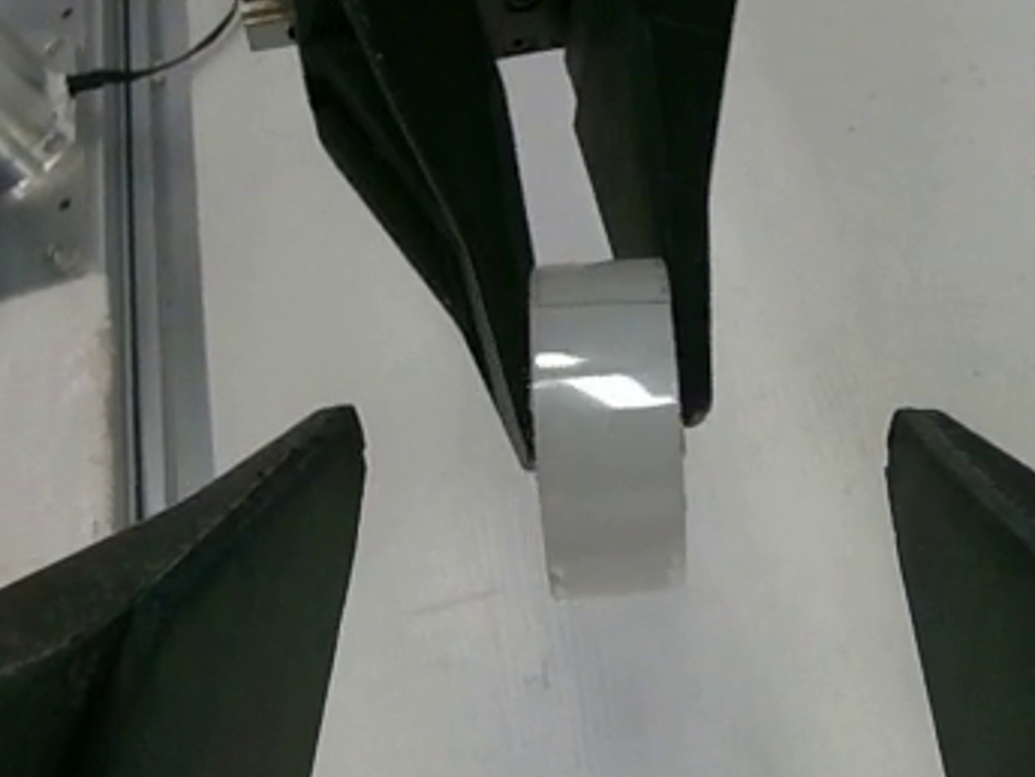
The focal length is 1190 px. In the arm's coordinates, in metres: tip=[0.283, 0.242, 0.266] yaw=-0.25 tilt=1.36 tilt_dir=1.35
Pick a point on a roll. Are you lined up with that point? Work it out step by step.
Roll: pixel (609, 459)
Spot straight below the gripper: (764, 731)
Offset right in the picture ≈ -0.003 m
Offset up in the picture ≈ -0.001 m
Picture right, in the arm's axes = (cos(yaw), sin(yaw)) = (cos(-0.25), sin(-0.25)) = (0.969, -0.247)
Picture up, in the arm's axes = (-sin(yaw), cos(yaw)) = (0.247, 0.969)
Move = offset right * picture right + offset up * picture up = -0.003 * (0.969, -0.247) + (-0.001) * (0.247, 0.969) = (-0.003, 0.000) m
Goal = tip + move = (0.283, 0.242) + (-0.003, 0.000) = (0.280, 0.242) m
Length of the move = sqrt((-0.003)^2 + 0.000^2) = 0.003 m
Lined up (within 0.02 m)? 0.003 < 0.02, so yes
